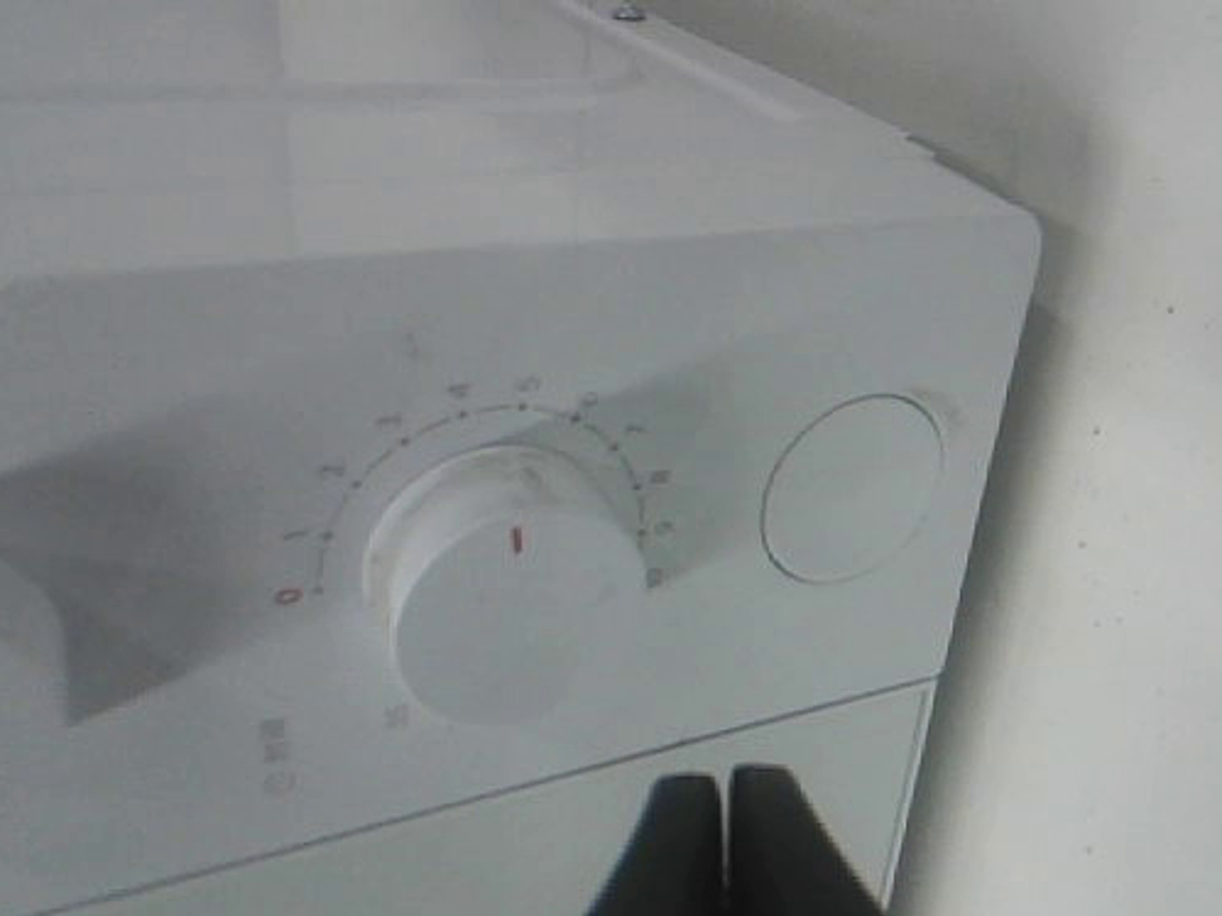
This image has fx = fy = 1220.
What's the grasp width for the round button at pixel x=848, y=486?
Around 3.5 centimetres
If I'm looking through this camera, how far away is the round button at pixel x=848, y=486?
Around 20.0 centimetres
